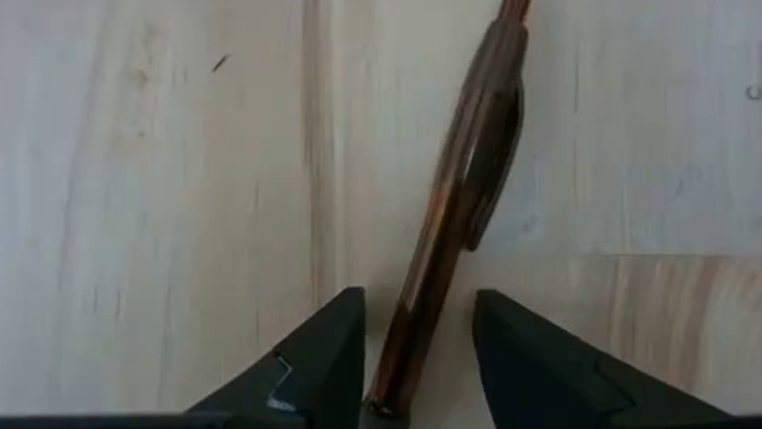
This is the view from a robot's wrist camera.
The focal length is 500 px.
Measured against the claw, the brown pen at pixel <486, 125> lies right.
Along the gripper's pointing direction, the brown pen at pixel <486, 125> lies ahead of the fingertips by 0.8cm.
